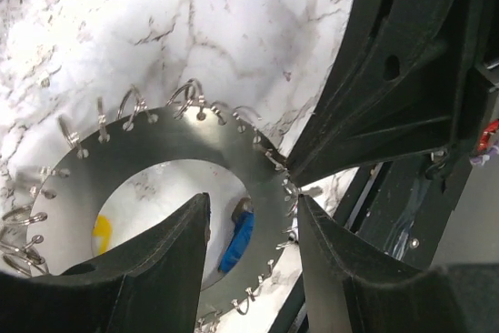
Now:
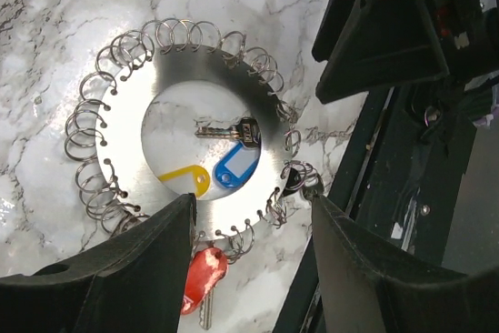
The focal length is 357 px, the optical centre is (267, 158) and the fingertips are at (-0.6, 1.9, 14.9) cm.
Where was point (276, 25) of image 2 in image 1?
[313, 33]
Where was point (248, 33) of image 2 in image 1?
[283, 37]
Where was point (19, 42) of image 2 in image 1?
[32, 8]
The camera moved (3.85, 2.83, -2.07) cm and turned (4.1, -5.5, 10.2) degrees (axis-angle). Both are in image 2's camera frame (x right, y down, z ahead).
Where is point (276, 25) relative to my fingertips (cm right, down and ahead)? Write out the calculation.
In image 1: (313, 33)
Lens distortion: small
Without the rotation = (313, 33) rotated by (-4.1, 5.5, -10.2) degrees = (326, 50)
Parallax in x = 326 − 276 = 50 px
Pixels from centre = 326 − 267 = 59 px
Depth = (focal length × move right − pixels from centre × move ahead) / parallax = (357 × 3.85 − 59 × (-2.07)) / 50 = (1374.45 − (-122.13)) / 50 = 1496.58 / 50 = 29.9 cm
Right of the camera = (x − centre x) × depth / focal length = (276 − 267) × 29.9 / 357 = 0.8 cm
Down from the camera = (y − centre y) × depth / focal length = (25 − 158) × 29.9 / 357 = -11.1 cm
From the fingertips = (right, down, depth) − fingertips = (0.8, -11.1, 29.9) − (-0.6, 1.9, 14.9) = (1.4, -13.0, 15.0) cm
If I closed now, would that point be between the fingertips? no
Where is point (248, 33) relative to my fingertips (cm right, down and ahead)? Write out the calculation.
In image 1: (283, 37)
Lens distortion: small
Without the rotation = (283, 37) rotated by (-4.1, 5.5, -10.2) degrees = (298, 60)
Parallax in x = 298 − 248 = 50 px
Pixels from centre = 298 − 267 = 31 px
Depth = (focal length × move right − pixels from centre × move ahead) / parallax = (357 × 3.85 − 31 × (-2.07)) / 50 = (1374.45 − (-64.17)) / 50 = 1438.62 / 50 = 28.8 cm
Right of the camera = (x − centre x) × depth / focal length = (248 − 267) × 28.8 / 357 = -1.5 cm
Down from the camera = (y − centre y) × depth / focal length = (33 − 158) × 28.8 / 357 = -10.1 cm
From the fingertips = (right, down, depth) − fingertips = (-1.5, -10.1, 28.8) − (-0.6, 1.9, 14.9) = (-0.9, -12.0, 13.9) cm
If I closed now, would that point be between the fingertips? no
